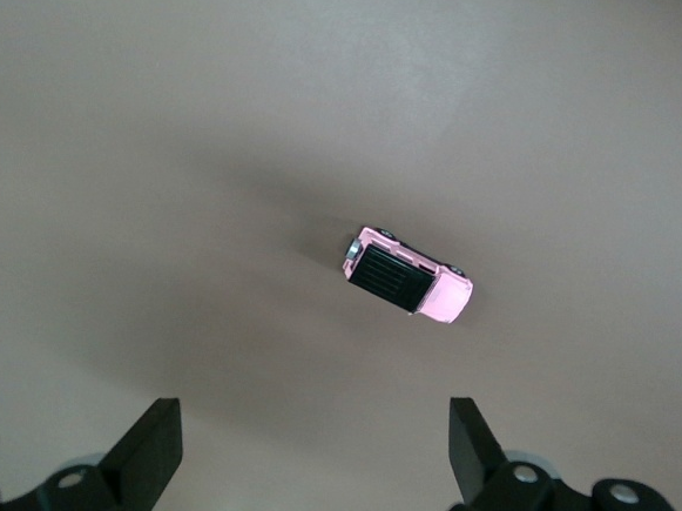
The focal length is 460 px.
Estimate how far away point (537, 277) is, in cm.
46.6
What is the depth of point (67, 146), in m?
0.446
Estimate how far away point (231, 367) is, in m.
0.505
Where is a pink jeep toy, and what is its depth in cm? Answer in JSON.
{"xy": [420, 284], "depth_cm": 42.2}
